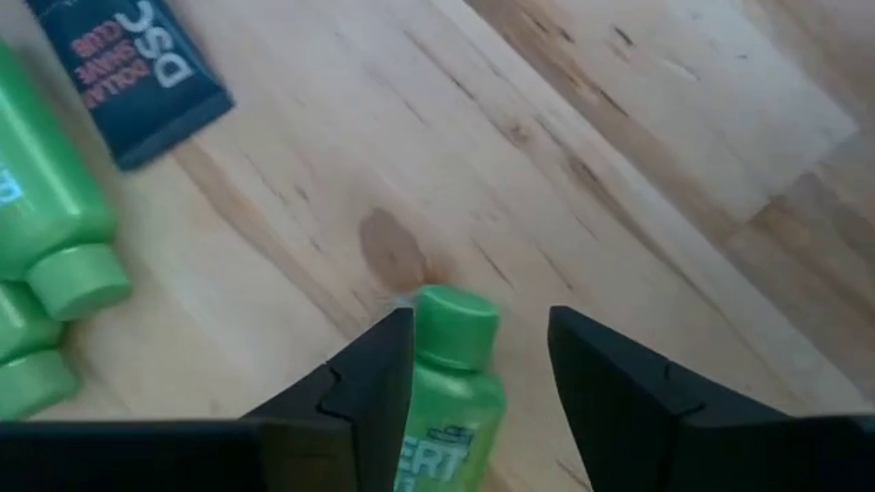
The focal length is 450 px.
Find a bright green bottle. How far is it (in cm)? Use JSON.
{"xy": [56, 213], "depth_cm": 12.9}
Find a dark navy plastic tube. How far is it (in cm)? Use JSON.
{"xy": [153, 93], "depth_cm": 13.5}
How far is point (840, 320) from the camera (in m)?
0.111
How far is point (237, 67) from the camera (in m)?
0.137
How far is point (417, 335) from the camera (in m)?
0.112
